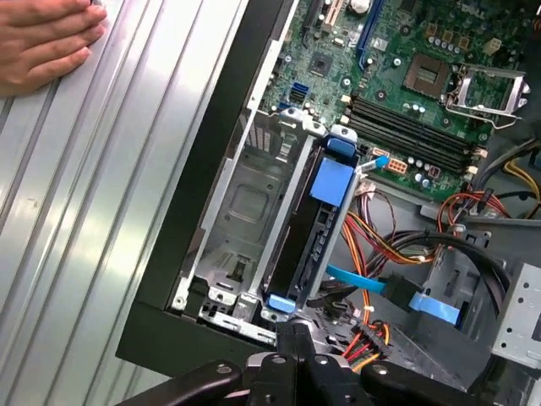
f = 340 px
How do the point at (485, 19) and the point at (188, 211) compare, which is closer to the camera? point at (188, 211)
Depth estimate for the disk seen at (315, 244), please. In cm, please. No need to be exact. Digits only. 21
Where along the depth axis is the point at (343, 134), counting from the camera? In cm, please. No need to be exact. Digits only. 21
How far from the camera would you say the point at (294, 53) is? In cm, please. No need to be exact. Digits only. 35
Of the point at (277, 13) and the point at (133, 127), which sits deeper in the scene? point at (133, 127)
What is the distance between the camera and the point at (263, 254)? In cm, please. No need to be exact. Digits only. 21
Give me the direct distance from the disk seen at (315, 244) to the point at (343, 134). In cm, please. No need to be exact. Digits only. 7
